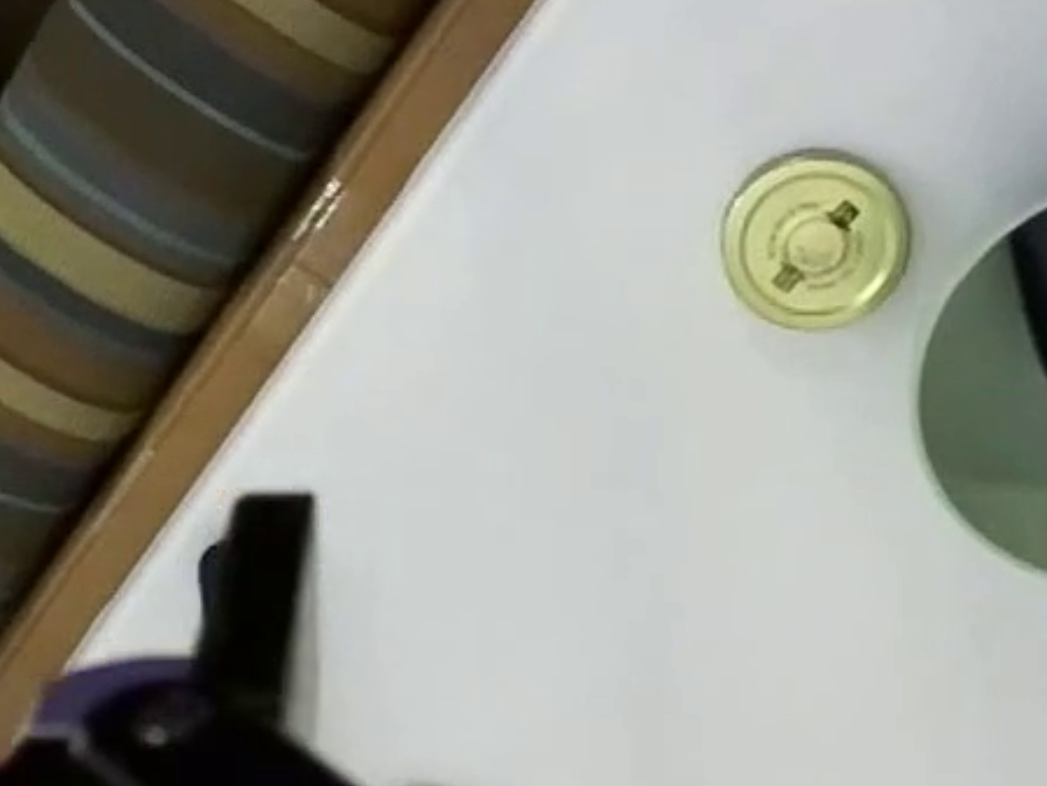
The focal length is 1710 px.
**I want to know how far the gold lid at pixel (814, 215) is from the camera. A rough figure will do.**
62 cm

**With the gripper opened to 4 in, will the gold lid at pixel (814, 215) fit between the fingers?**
yes

